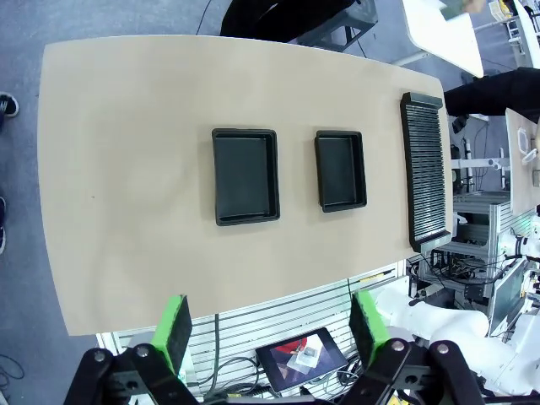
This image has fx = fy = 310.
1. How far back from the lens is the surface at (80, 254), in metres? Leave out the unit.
0.500
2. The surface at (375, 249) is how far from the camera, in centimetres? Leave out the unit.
80.7
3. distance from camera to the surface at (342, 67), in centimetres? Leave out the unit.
72.7
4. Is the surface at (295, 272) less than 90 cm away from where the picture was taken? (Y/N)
Y.
